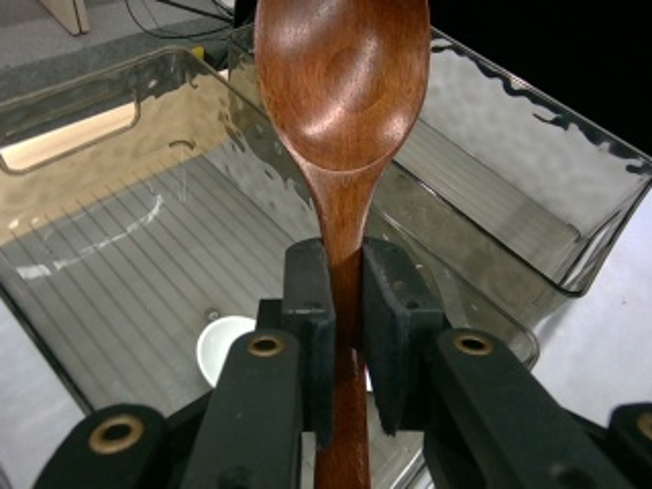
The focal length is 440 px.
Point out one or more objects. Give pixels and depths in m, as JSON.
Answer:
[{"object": "wooden spoon", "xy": [343, 113], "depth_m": 0.093}]

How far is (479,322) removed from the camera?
0.209 metres

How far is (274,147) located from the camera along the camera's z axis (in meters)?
0.256

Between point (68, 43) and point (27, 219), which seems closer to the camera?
point (27, 219)

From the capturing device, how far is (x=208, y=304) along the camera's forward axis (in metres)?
0.251

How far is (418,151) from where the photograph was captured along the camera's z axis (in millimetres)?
374

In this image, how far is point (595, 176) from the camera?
0.322m

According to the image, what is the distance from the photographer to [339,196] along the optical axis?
94 mm

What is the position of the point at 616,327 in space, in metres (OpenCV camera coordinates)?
(0.198, 0.056, 0.309)

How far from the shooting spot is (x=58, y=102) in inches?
9.13

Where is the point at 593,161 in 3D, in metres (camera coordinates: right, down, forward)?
(0.188, -0.058, 0.319)

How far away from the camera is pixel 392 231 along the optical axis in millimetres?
221

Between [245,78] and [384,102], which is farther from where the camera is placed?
[245,78]

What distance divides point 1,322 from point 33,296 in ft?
0.064

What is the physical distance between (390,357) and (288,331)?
0.018 metres

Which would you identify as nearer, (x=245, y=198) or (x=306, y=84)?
(x=306, y=84)

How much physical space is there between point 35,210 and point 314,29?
240 millimetres

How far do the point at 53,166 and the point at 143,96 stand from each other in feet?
0.223
